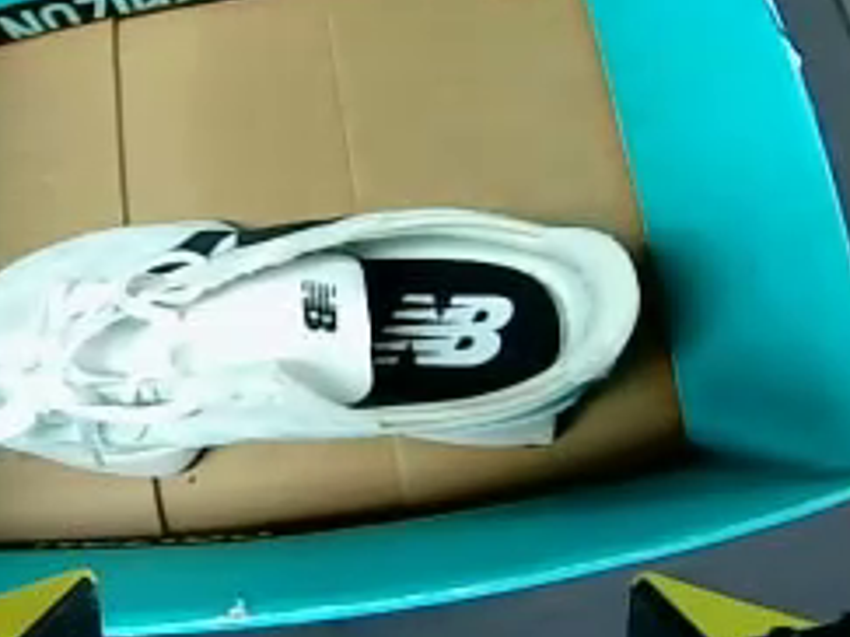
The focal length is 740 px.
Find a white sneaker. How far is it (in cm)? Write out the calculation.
Location: (124, 348)
Opposite edges: (278, 229), (295, 438)
Span in pixels = √((295 − 278)² + (438 − 229)²) = 210 px
Real span ≈ 7.3 cm
Distance from the camera = focal length × real span / span in pixels = 740 × 7.3 / 210 = 25.7 cm
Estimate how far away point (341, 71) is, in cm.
36.0
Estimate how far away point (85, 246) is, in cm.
30.3
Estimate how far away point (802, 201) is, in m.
0.211
